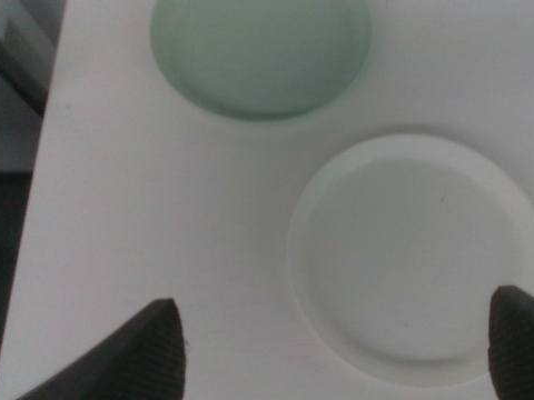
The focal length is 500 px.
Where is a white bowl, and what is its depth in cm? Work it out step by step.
Pixel: (418, 256)
Edge pixels: (339, 356), (487, 160)
Apparent size = √((487 - 339)² + (356 - 160)²) = 246 px
Physical size ≈ 19.6 cm
Depth = focal length × physical size / apparent size = 500 × 19.6 / 246 = 39.8 cm
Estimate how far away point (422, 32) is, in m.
0.46
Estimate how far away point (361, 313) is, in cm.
37.0
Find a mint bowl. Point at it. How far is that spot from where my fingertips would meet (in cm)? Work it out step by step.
Where the fingertips would meet: at (340, 331), depth ≈ 11.9 cm
Mint bowl: at (259, 50), depth ≈ 44.7 cm
Forward = object depth - fingertip depth = 44.7 - 11.9 = 32.8 cm
Right of the fingertips ≈ -6.0 cm
Down from the fingertips ≈ -16.4 cm
Total distance = √(forward² + right² + down²) = √(32.8² + (-6.0)² + (-16.4)²) = 37.2 cm
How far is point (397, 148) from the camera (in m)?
0.41
